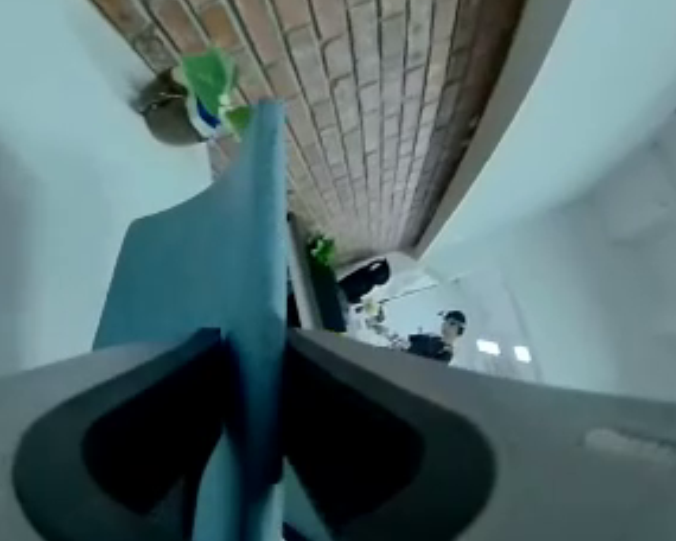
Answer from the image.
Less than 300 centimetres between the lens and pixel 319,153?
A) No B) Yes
B
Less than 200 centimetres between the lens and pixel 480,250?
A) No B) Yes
A
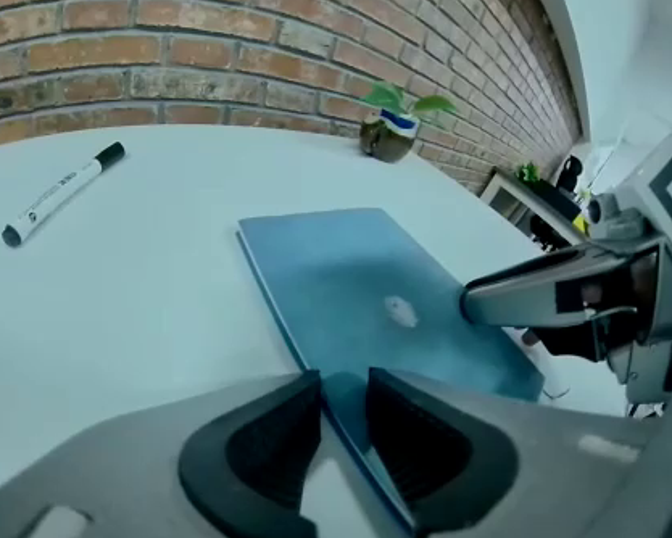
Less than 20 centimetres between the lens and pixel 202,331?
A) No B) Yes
B
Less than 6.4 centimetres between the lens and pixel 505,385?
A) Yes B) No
B
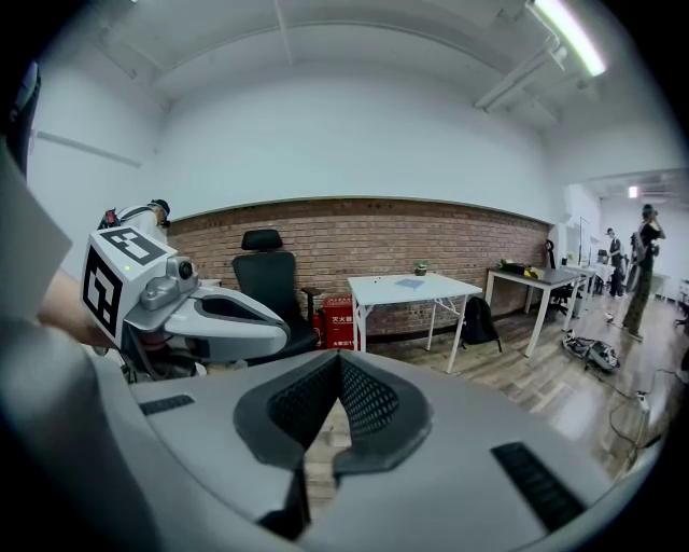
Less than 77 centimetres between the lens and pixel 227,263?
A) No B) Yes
A
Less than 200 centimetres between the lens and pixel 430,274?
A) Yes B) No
A
